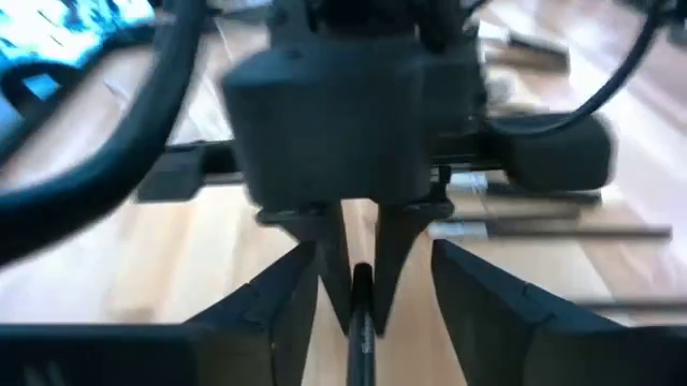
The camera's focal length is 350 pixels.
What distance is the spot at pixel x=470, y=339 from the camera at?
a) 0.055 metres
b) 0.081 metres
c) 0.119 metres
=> b
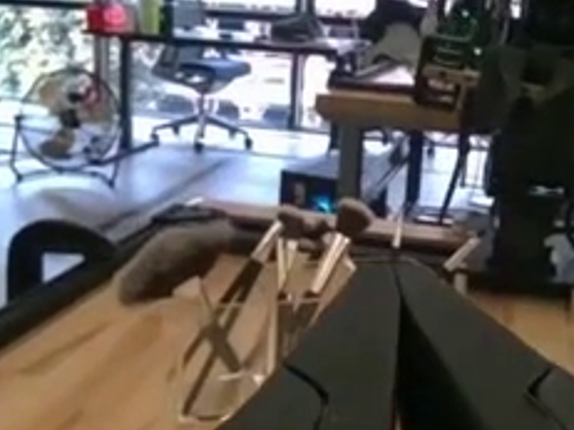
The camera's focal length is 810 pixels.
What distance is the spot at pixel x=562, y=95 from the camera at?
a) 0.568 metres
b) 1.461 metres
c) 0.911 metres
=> a
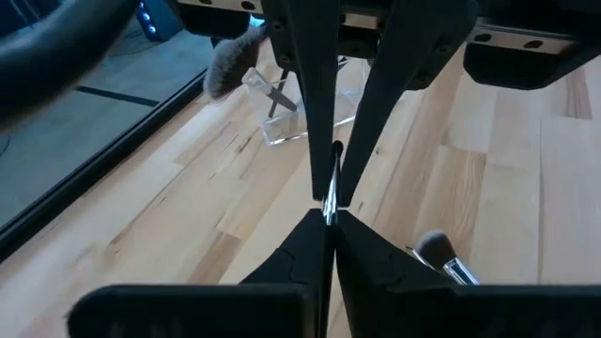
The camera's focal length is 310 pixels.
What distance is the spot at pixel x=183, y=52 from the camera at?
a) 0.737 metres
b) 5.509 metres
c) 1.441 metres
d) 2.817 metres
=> d
